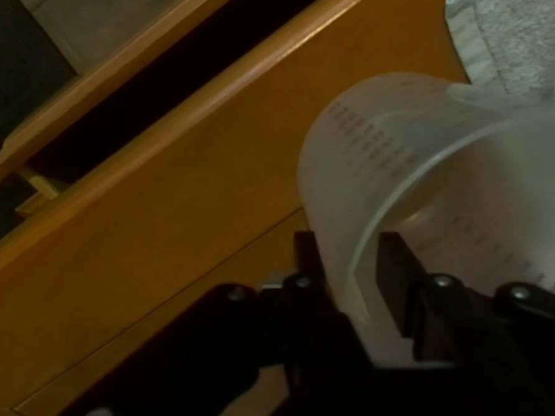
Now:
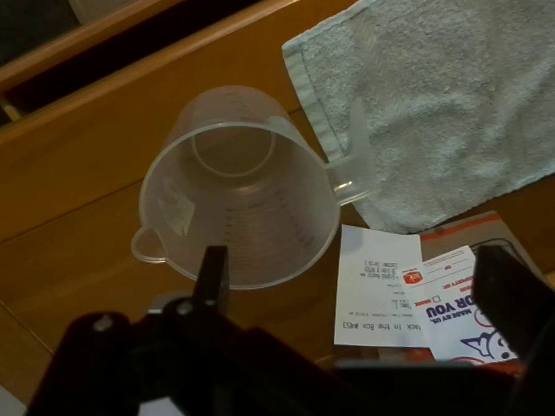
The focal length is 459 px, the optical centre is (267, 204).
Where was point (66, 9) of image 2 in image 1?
[59, 58]
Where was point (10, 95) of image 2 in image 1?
[33, 163]
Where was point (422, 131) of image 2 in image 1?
out of view
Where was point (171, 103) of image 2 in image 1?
[285, 123]
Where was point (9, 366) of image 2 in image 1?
out of view
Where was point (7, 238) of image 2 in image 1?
[75, 363]
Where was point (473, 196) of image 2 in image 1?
out of view
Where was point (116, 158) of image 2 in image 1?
[214, 220]
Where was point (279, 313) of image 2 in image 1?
hidden
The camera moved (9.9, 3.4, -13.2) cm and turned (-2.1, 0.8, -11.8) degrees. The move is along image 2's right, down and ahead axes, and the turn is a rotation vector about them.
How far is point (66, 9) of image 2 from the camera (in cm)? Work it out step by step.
In image 1: (59, 58)
Lens distortion: small
Corrected for the turn = (59, 58) rotated by (2.1, -0.8, 11.8) degrees = (85, -3)
Shift in x = 85 - 66 = 19 px
Pixels from centre = 85 - 267 = -182 px
Depth = (focal length · move right - pixels from centre · move ahead) / shift = (459 · 9.9 - (-182) · (-13.2)) / 19 = (4544.1 - 2402.4) / 19 = 2141.7 / 19 = 112.7 cm
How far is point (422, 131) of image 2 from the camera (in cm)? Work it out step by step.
In image 1: out of view, so can't triangulate
Estimated depth ≈ 41.6 cm
